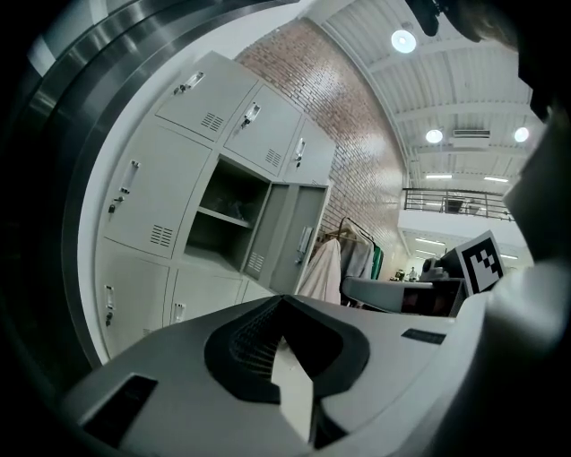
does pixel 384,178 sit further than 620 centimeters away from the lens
No
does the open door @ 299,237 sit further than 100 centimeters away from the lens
No
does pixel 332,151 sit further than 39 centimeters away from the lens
Yes
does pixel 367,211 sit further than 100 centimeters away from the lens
Yes
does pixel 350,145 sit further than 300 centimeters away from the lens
No
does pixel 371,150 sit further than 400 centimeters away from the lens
No
